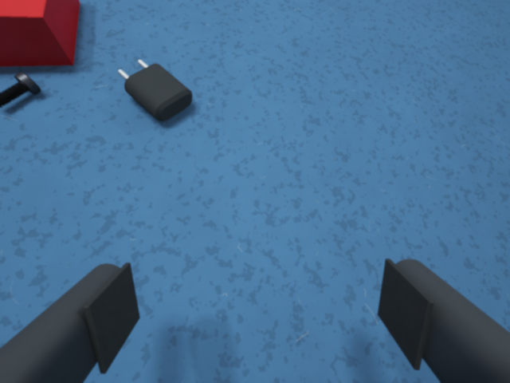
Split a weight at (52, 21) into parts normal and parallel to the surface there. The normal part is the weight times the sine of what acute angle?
0°.
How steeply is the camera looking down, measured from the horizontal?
65°.
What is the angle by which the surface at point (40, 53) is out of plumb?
0°.
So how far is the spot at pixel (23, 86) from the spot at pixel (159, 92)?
9.9 cm.
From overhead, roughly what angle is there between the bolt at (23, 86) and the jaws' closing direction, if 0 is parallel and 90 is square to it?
57°.
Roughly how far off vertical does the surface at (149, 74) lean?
90°.
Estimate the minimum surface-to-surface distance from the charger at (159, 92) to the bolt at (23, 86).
5.6 cm.
